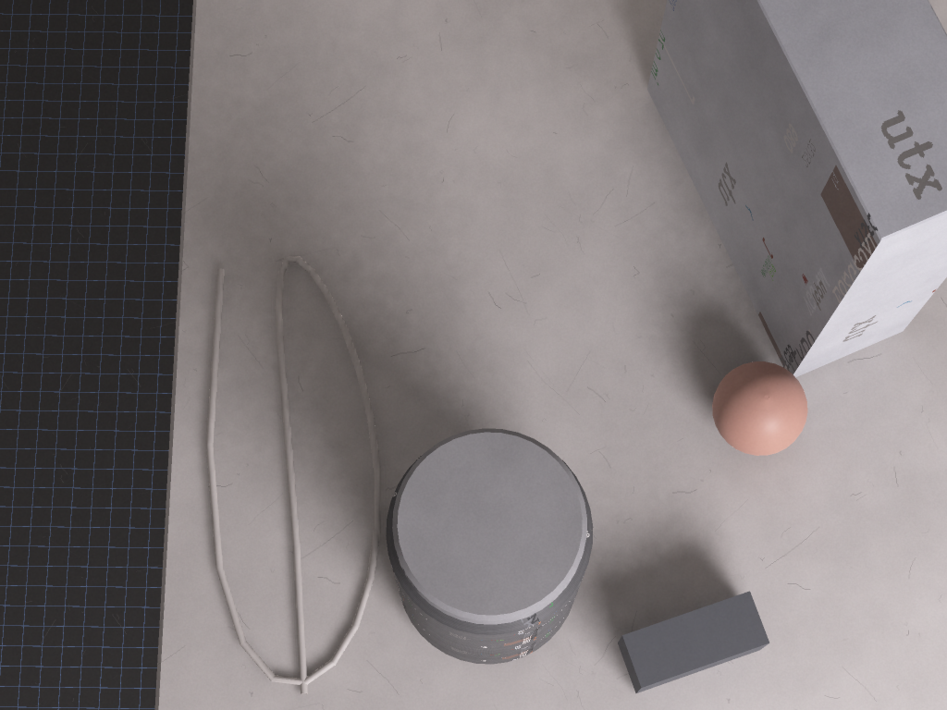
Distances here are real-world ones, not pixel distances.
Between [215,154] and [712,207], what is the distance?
23.9cm

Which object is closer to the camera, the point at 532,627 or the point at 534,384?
the point at 532,627

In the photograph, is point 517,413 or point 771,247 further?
point 517,413

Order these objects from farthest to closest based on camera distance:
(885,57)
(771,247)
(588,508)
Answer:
1. (771,247)
2. (588,508)
3. (885,57)

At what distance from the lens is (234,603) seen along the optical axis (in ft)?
2.88

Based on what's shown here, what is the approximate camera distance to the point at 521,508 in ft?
2.45

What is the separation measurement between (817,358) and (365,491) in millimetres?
215

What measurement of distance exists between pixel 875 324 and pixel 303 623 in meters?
0.29

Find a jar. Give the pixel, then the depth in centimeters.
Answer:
[488, 544], 74.4 centimeters

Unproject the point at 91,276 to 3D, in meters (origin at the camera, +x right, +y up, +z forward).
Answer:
(-0.333, 0.068, 1.692)

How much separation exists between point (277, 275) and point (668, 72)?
0.673 feet

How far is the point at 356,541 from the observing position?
887 mm

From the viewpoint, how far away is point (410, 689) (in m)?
0.87

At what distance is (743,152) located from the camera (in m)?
0.83

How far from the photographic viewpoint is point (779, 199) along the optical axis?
803 millimetres

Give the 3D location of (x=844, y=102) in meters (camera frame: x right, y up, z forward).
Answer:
(0.137, 0.093, 0.715)

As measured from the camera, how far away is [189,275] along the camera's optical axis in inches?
36.18

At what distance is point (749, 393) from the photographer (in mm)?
862
